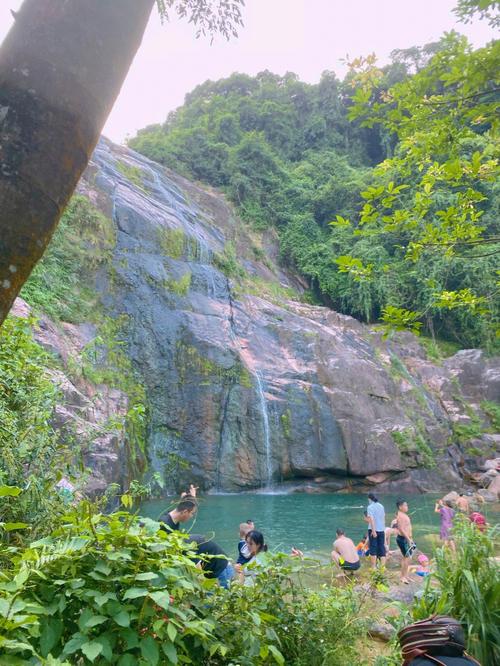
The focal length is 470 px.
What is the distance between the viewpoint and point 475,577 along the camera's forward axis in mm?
2867

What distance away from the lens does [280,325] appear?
2036 cm

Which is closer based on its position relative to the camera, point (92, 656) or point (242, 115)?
point (92, 656)

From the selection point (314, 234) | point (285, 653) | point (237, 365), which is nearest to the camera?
point (285, 653)

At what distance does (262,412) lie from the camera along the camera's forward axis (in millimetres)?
17188

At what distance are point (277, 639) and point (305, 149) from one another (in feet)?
130

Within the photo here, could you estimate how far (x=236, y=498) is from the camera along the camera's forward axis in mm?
15305

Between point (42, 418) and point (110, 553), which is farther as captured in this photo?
point (42, 418)

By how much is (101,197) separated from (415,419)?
51.3ft

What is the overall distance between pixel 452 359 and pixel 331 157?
19.4 m

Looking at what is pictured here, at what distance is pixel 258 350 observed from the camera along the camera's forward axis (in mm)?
18812

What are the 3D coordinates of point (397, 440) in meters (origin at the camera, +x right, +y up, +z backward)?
(5.81, -4.23, -18.45)

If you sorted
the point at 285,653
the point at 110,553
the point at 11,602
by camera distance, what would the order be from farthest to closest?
the point at 285,653, the point at 110,553, the point at 11,602

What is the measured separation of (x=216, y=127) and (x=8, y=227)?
3649 cm

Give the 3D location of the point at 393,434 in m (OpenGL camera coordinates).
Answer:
(5.68, -4.02, -18.55)

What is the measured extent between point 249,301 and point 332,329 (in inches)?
160

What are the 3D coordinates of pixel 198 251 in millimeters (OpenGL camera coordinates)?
(-2208, 3494, -20094)

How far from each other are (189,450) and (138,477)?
3.23 meters

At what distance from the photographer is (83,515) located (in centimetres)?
178

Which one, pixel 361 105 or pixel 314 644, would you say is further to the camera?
pixel 361 105

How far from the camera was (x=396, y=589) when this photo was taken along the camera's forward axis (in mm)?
5465

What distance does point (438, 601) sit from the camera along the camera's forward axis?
2.90 m

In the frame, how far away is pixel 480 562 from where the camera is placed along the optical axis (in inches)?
117
